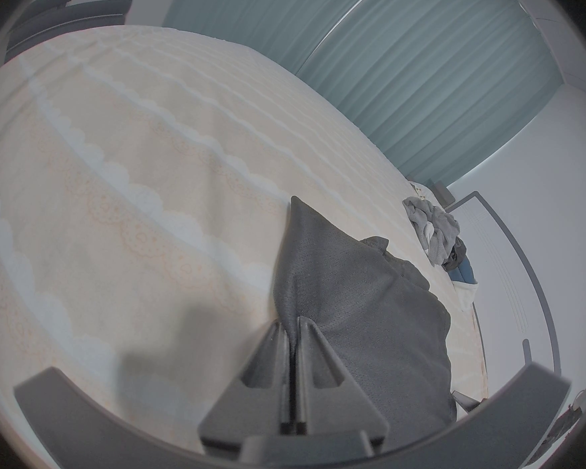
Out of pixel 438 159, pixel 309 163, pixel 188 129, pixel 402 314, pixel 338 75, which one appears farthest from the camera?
pixel 438 159

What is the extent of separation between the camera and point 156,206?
82 millimetres

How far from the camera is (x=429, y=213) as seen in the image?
0.464 meters

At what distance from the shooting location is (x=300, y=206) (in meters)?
0.141

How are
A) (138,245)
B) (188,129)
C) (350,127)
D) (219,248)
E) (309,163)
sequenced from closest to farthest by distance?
(138,245) → (219,248) → (188,129) → (309,163) → (350,127)

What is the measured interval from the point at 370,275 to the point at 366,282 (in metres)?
0.010

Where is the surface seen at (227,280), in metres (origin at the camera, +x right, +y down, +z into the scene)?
(-0.035, 0.025, 0.088)

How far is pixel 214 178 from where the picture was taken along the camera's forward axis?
4.60 inches

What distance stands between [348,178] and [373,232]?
11.0 cm

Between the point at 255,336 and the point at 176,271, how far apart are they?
5.2 centimetres

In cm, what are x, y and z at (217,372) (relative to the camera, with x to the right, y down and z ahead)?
(-3.4, 6.3, 6.2)

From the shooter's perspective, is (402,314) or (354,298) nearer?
(354,298)

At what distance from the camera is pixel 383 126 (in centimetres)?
119.9

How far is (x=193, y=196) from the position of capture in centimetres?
9.9

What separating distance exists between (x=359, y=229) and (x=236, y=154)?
0.164 metres

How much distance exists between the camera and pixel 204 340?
67mm

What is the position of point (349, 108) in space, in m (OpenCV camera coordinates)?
(0.463, -1.020, 1.178)

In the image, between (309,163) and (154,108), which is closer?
(154,108)

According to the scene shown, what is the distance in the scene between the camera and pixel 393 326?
0.464 feet

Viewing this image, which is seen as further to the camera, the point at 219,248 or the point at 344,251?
the point at 344,251

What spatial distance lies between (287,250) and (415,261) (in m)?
0.319

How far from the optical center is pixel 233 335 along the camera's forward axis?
0.248 ft

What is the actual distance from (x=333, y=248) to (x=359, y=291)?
0.042 metres
